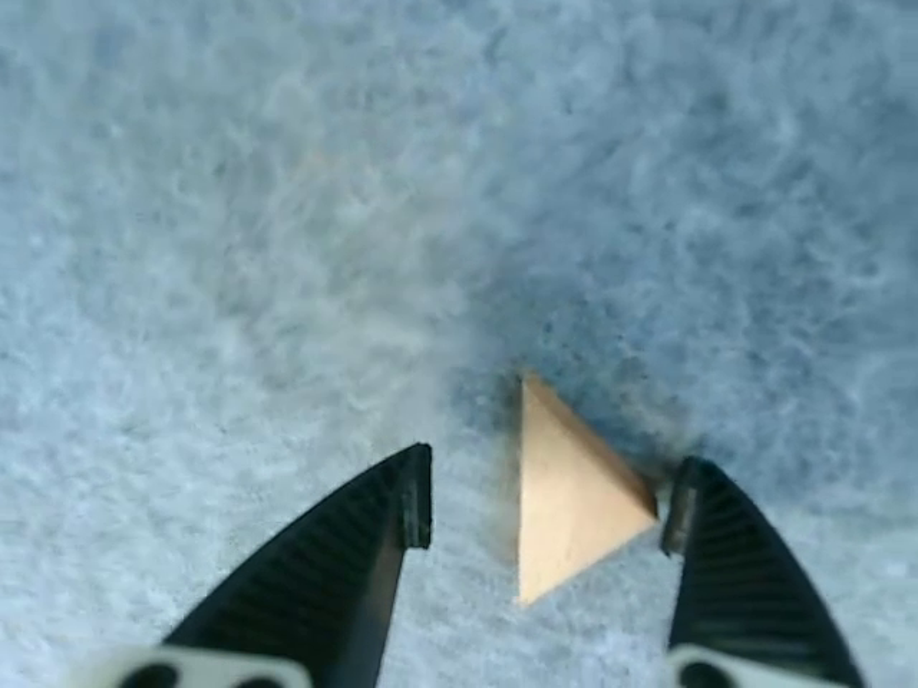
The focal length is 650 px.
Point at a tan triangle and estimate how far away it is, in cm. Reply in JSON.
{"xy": [584, 502], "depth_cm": 11.7}
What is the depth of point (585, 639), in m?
0.136
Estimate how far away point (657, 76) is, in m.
0.095
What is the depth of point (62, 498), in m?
0.163
